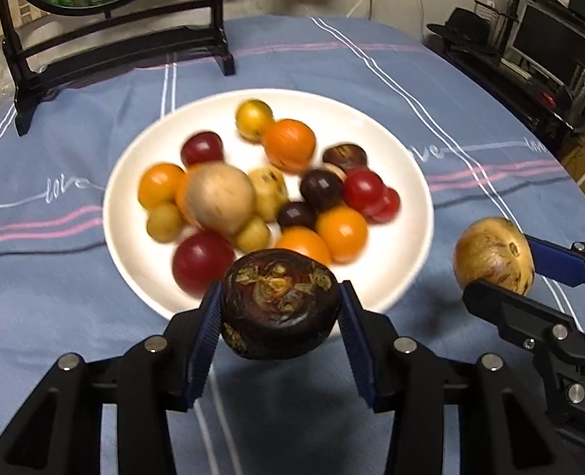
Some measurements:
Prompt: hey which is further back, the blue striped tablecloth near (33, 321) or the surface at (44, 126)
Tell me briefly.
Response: The surface at (44, 126) is deeper.

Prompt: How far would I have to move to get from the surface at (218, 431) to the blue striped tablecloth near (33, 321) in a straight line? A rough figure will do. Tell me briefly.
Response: Roughly 6 inches.

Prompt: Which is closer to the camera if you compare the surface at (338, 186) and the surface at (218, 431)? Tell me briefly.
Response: Should be the surface at (218, 431).

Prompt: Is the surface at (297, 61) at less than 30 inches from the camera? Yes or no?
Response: Yes.

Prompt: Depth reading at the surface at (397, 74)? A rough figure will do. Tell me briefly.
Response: Looks like 16 inches.

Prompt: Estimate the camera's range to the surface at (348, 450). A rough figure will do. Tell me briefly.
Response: Estimated at 6 inches.

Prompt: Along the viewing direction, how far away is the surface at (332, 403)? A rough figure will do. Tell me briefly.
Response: 6 inches.

